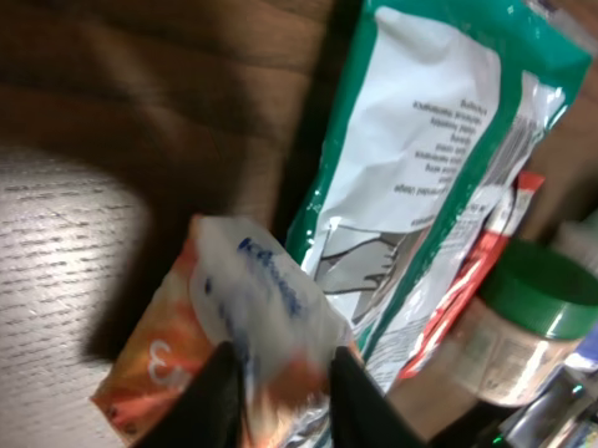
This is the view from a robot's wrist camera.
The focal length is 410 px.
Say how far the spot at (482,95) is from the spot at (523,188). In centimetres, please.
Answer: About 10.8 cm.
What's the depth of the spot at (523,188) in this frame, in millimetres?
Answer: 216 mm, roughly.
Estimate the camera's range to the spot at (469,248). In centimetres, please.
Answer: I'd say 21.3 cm.
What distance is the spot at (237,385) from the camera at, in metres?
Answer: Around 0.085 m.
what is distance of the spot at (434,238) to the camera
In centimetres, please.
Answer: Estimated at 16.9 cm.
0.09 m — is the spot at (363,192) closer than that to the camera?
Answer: Nope.
